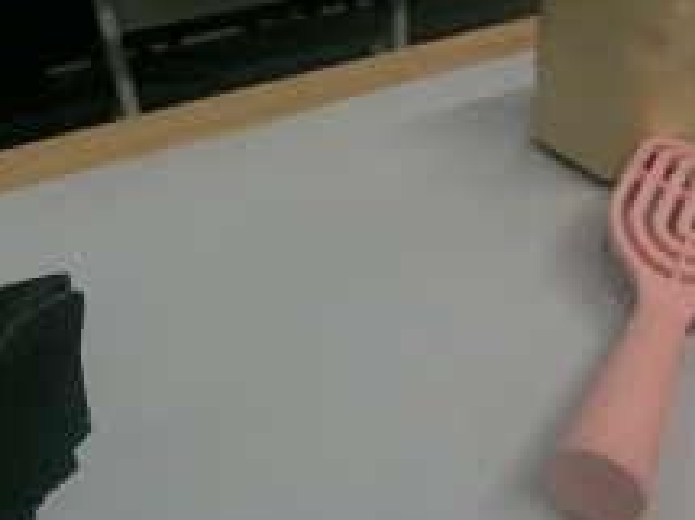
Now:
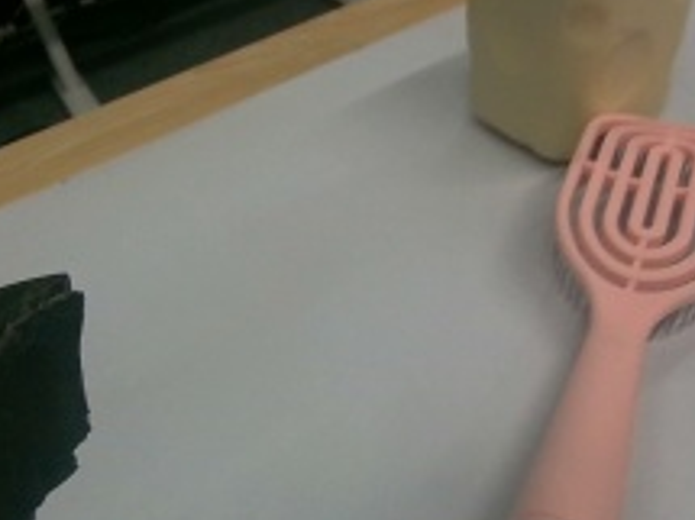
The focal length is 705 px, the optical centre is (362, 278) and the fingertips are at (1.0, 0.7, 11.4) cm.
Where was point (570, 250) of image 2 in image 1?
[620, 241]
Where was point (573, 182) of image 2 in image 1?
[626, 187]
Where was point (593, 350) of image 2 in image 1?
[637, 326]
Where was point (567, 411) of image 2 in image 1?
[611, 375]
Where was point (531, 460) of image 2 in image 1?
[573, 415]
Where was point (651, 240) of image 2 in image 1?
out of view
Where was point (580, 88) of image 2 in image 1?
[637, 109]
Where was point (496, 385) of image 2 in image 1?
[539, 360]
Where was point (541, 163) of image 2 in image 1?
[594, 182]
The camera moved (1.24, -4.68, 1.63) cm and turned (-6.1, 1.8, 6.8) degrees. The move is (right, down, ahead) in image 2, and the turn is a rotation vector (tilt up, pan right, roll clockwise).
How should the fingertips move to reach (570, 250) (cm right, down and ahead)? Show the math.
Same point in image 1: (620, 241)
Lens distortion: small
Corrected for the turn = (620, 241) rotated by (6.1, -1.8, -6.8) degrees = (588, 137)
Disparity in y = 137 − 250 = -113 px
Pixels from centre = 137 − 278 = -141 px
Depth = (focal length × move down − pixels from centre × move ahead) / disparity = (705 × (-4.68) − (-141) × 1.63) / (-113) = (-3299.4 − (-229.83)) / (-113) = -3069.57 / (-113) = 27.2 cm
Right of the camera = (x − centre x) × depth / focal length = (570 − 362) × 27.2 / 705 = 8.0 cm
Down from the camera = (y − centre y) × depth / focal length = (250 − 278) × 27.2 / 705 = -1.1 cm
Offset = (right, down, depth) − fingertips = (8.0, -1.1, 27.2) − (1.0, 0.7, 11.4) = (7.0, -1.8, 15.8) cm
Is that point where the fingertips would close? no
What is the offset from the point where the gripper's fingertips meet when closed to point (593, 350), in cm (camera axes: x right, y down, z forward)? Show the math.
Same point in image 1: (637, 326)
Lens distortion: small
Corrected for the turn = (637, 326) rotated by (6.1, -1.8, -6.8) degrees = (611, 220)
Disparity in y = 220 − 350 = -130 px
Pixels from centre = 220 − 278 = -58 px
Depth = (focal length × move down − pixels from centre × move ahead) / disparity = (705 × (-4.68) − (-58) × 1.63) / (-130) = (-3299.4 − (-94.54)) / (-130) = -3204.86 / (-130) = 24.7 cm
Right of the camera = (x − centre x) × depth / focal length = (593 − 362) × 24.7 / 705 = 8.1 cm
Down from the camera = (y − centre y) × depth / focal length = (350 − 278) × 24.7 / 705 = 2.5 cm
Offset = (right, down, depth) − fingertips = (8.1, 2.5, 24.7) − (1.0, 0.7, 11.4) = (7.1, 1.8, 13.3) cm
Is that point where the fingertips would close? no
